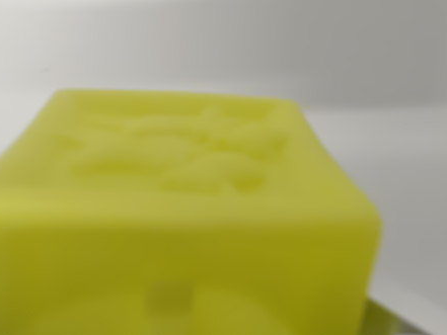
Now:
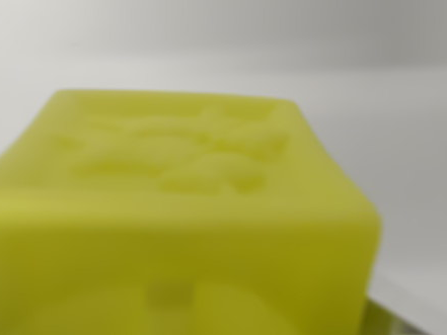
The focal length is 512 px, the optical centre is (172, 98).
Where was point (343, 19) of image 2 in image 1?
[388, 39]
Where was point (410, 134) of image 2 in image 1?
out of view
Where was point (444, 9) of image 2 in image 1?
out of view
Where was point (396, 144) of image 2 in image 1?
out of view
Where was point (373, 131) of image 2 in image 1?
[424, 178]
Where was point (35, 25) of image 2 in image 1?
out of view
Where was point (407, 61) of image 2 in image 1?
out of view
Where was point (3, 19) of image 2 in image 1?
out of view
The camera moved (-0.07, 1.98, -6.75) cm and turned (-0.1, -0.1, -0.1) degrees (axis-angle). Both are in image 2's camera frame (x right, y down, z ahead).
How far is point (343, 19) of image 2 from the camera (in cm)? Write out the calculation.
Same point in image 1: (388, 39)
Lens distortion: small
With the camera's turn undone = (388, 39) rotated by (0.1, 0.1, 0.1) degrees = (389, 38)
Disparity in x = 389 − 343 = 46 px
Pixels from centre = 389 − 172 = 217 px
Depth = (focal length × move right − pixels from centre × move ahead) / disparity = (512 × (-0.07) − 217 × (-6.75)) / 46 = (-35.84 − (-1464.75)) / 46 = 1428.91 / 46 = 31.1 cm
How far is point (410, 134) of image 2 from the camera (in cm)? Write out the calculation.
Same point in image 1: out of view, so can't triangulate
Estimated depth ≈ 32.9 cm
